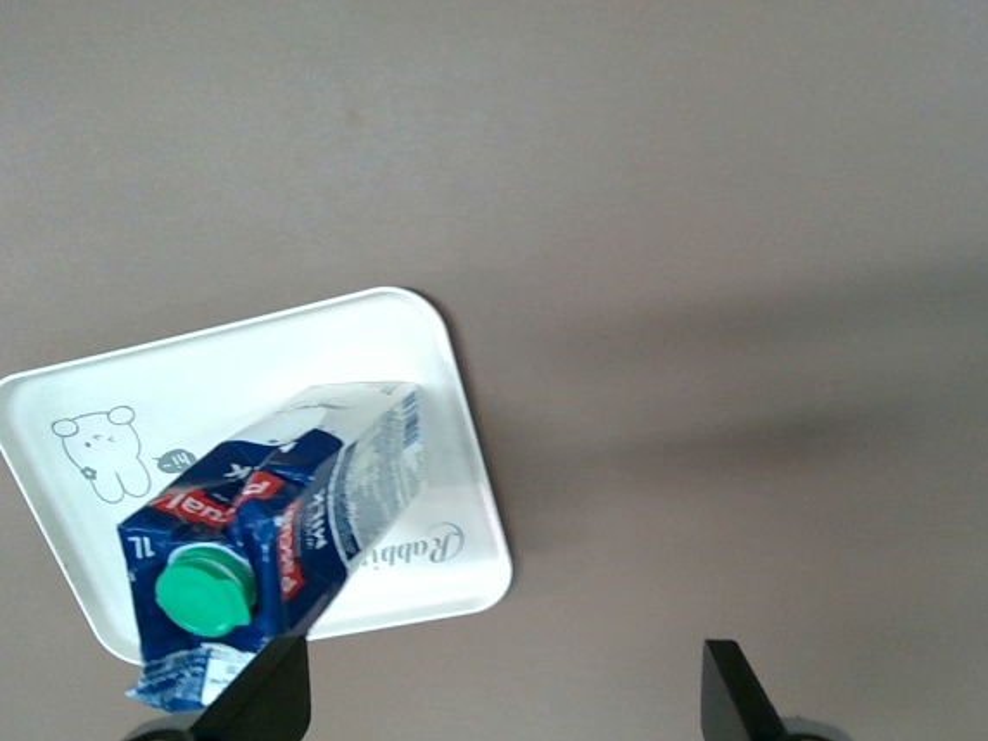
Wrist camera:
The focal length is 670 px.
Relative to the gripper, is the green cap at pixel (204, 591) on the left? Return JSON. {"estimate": true}
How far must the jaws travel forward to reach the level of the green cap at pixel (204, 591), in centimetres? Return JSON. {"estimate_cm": 6.9}
